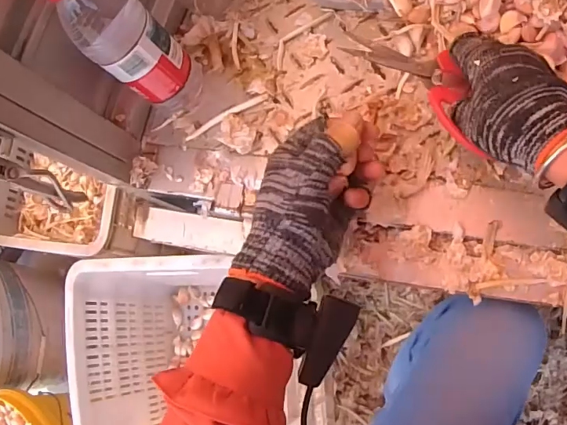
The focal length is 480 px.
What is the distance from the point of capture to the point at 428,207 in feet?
1.348

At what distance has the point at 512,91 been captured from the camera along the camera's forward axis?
294mm

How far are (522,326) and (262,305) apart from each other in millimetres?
257

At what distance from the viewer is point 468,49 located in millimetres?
330

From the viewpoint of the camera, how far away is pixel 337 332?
34.6cm

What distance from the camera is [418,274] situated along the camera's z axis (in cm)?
41.7

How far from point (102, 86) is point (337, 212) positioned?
28.0 centimetres

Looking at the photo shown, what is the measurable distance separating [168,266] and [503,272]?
0.453 metres

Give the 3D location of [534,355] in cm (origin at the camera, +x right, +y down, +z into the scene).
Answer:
(24.1, 14.3, 41.1)

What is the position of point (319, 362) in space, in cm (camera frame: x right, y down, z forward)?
(2.4, 11.0, 34.5)

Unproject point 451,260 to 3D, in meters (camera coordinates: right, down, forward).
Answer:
(0.147, 0.042, 0.404)

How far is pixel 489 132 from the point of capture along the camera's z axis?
0.312 m

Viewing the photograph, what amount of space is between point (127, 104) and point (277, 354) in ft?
1.060

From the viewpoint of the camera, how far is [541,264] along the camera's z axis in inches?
14.69

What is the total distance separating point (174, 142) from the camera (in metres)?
0.505

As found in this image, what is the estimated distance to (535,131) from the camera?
28.0 centimetres
